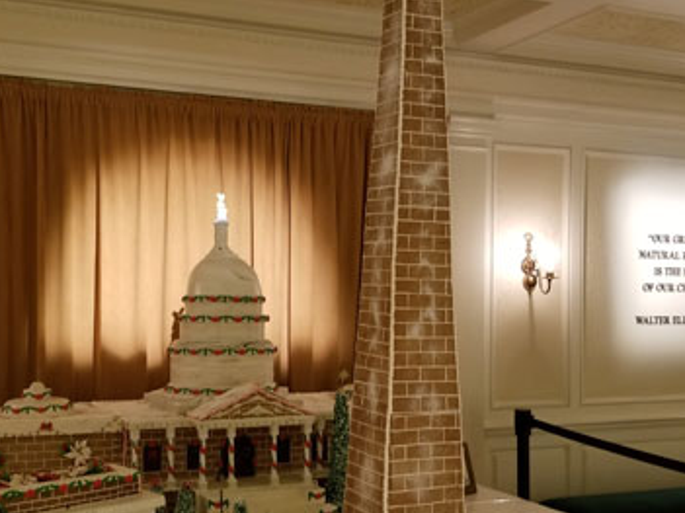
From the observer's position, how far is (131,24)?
4.79 metres

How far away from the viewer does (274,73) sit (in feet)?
17.1

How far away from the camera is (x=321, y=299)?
5.32 m

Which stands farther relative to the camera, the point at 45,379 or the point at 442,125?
the point at 45,379

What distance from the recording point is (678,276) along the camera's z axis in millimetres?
6625

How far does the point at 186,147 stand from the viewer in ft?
16.3

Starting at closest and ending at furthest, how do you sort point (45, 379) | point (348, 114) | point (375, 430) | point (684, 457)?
point (375, 430) → point (45, 379) → point (348, 114) → point (684, 457)

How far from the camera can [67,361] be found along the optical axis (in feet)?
15.2

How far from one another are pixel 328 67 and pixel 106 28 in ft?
4.22

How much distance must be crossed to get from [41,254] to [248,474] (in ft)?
5.03

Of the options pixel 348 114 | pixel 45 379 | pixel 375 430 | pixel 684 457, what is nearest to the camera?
pixel 375 430

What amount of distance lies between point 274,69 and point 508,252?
191 cm

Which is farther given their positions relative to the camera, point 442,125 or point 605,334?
point 605,334

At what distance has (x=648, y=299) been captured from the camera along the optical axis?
6.50 meters

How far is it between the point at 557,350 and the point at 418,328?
3398 mm

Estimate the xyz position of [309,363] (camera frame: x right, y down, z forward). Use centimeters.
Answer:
(-19, 61, 525)

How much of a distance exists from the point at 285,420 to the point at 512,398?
224cm

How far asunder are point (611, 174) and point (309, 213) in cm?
228

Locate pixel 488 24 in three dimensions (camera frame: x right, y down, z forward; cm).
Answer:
(81, -129, 534)

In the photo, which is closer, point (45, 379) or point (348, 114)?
point (45, 379)

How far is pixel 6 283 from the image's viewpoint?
4481 millimetres

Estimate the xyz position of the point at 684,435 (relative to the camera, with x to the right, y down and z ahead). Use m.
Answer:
(2.34, 1.24, 6.58)

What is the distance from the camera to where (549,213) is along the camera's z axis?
242 inches
